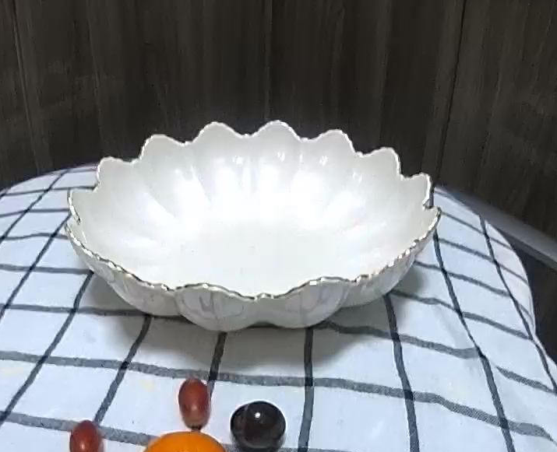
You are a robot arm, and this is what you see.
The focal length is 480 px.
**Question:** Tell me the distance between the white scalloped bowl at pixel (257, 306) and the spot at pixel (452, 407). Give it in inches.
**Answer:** It comes to 5.1in.

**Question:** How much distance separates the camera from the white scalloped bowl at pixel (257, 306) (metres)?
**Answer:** Maybe 0.262m.

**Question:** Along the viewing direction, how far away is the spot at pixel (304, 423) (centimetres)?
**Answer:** About 25.0cm from the camera.

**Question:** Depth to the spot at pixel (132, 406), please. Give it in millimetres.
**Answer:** Looks like 258mm.

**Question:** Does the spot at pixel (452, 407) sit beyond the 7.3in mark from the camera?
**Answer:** Yes

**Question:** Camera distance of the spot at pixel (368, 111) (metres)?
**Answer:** The spot at pixel (368, 111) sits about 0.737m away.

